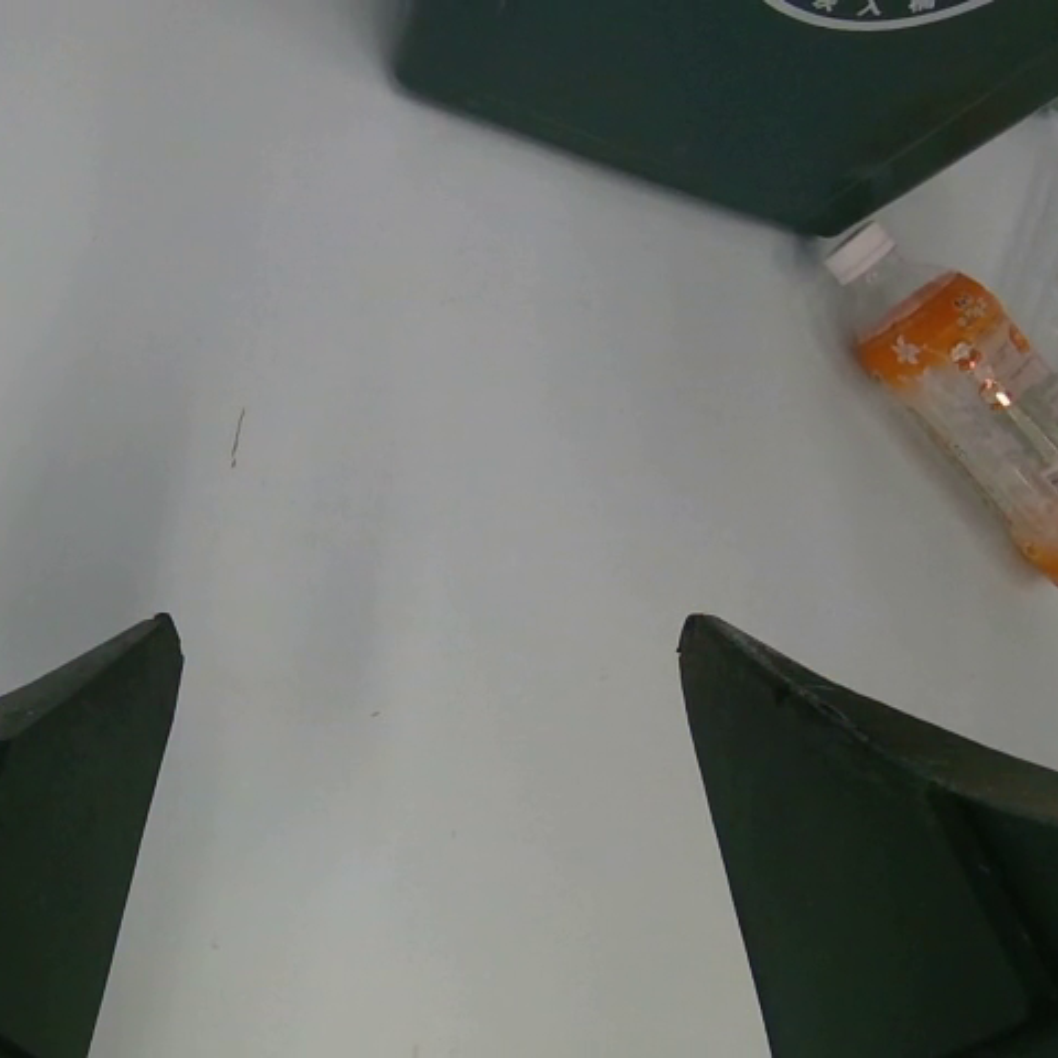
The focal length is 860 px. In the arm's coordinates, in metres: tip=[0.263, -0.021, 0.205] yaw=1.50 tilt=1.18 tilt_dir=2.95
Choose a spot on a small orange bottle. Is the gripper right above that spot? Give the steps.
Small orange bottle: at (931, 331)
Going straight down, the gripper lands at: (284, 717)
Offset right in the picture ~ 0.296 m
Offset up in the picture ~ 0.183 m
Picture right, in the arm's axes = (cos(yaw), sin(yaw)) = (cos(1.50), sin(1.50)) = (0.071, 0.997)
Picture up, in the arm's axes = (-sin(yaw), cos(yaw)) = (-0.997, 0.071)
Move = offset right * picture right + offset up * picture up = 0.296 * (0.071, 0.997) + 0.183 * (-0.997, 0.071) = (-0.161, 0.308) m
Target = tip + move = (0.263, -0.021) + (-0.161, 0.308) = (0.102, 0.287) m
Length of the move = sqrt((-0.161)**2 + 0.308**2) = 0.348 m
Lined up (within 0.02 m)? 0.348 >= 0.02, so no
